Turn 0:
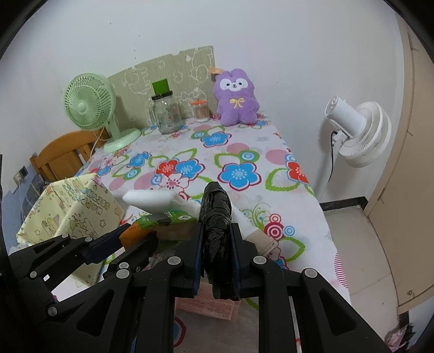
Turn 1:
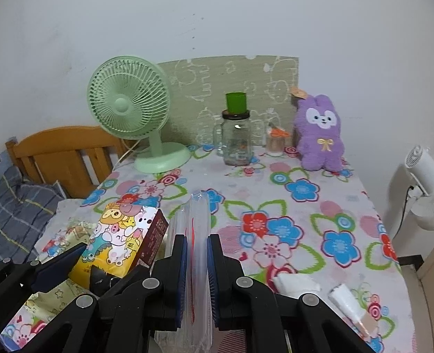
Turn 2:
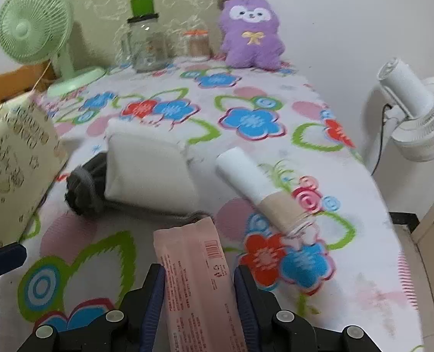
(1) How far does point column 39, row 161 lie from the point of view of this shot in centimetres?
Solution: 19.1
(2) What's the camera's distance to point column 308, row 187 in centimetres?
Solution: 19.9
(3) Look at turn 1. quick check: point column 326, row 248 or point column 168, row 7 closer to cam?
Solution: point column 326, row 248
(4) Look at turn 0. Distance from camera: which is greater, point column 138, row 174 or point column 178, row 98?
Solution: point column 178, row 98
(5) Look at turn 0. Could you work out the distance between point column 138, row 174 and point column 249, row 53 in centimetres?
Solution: 55.6
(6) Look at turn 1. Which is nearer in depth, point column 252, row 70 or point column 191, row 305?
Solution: point column 191, row 305
